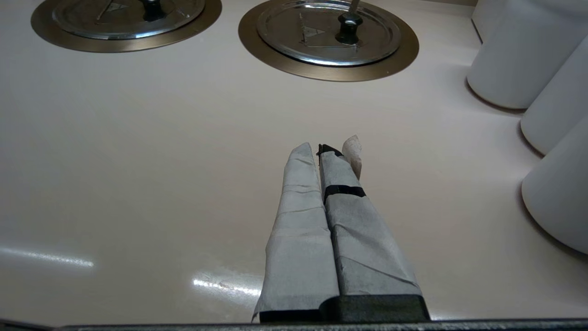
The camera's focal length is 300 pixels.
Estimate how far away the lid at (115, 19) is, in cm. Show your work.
Real span ~ 21.4 cm
Endpoints: (53, 19), (193, 19)
Apparent span = 193 - 53 = 140 px
Depth = focal length * real span / apparent span = 300 * 21.4 / 140 = 45.9 cm
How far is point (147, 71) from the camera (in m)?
0.403
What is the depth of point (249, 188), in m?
0.289
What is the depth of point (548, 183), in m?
0.256
